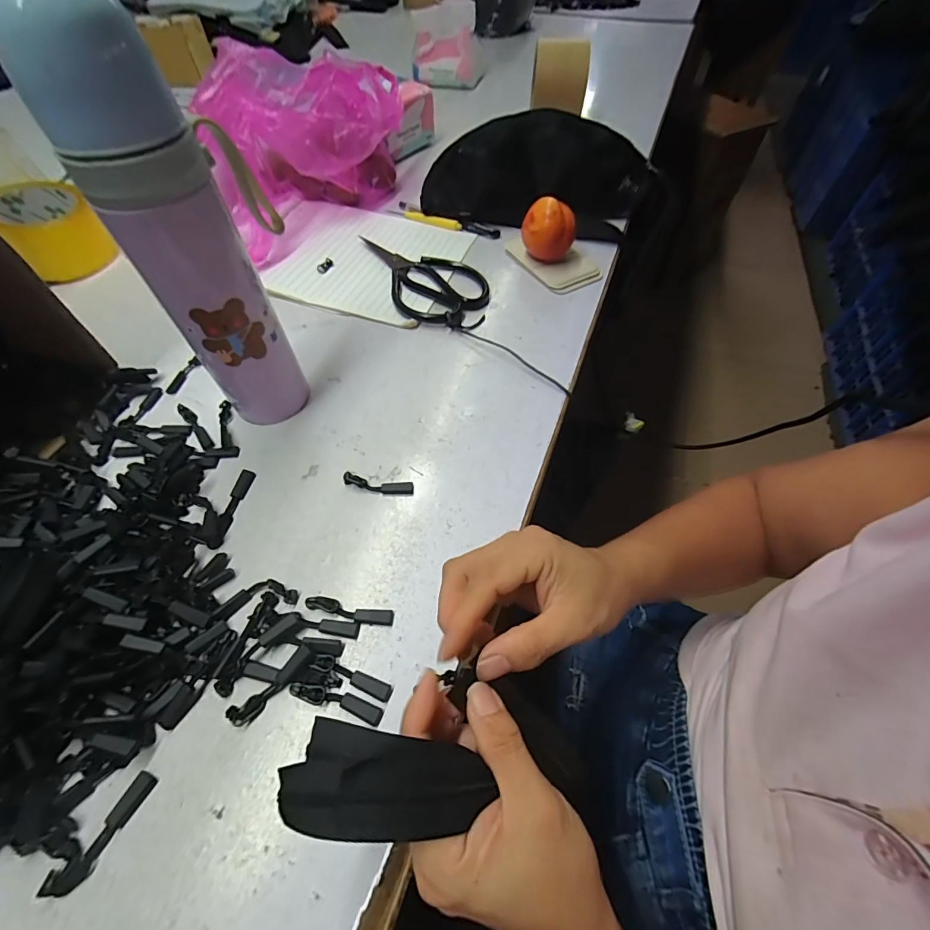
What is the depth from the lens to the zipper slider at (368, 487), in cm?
32.1
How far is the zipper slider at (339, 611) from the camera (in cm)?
26.9
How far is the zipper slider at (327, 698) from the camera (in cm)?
23.9
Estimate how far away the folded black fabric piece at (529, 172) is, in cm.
51.0
